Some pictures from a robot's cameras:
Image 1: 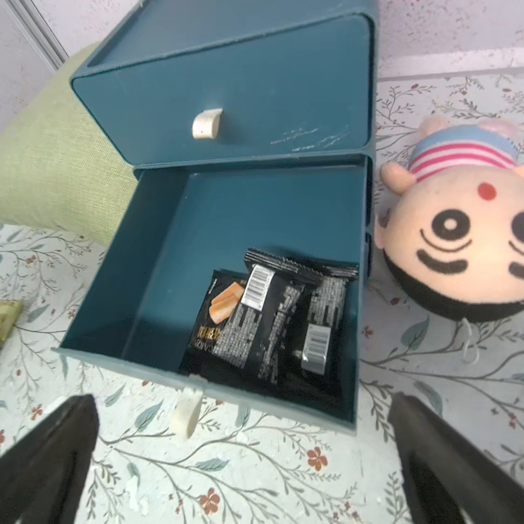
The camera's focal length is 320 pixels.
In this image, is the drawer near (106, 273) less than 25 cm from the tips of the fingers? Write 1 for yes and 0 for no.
1
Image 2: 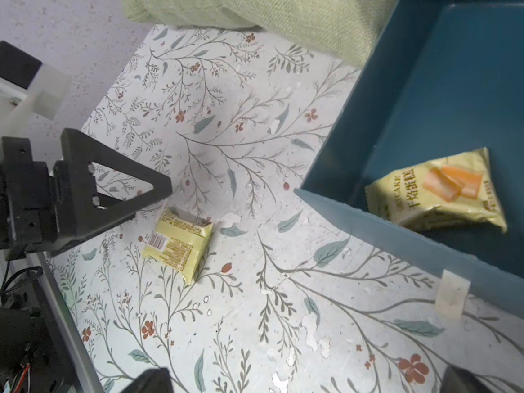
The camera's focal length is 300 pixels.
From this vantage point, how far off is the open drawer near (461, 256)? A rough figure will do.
12 cm
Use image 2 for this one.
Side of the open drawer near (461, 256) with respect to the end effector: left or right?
right
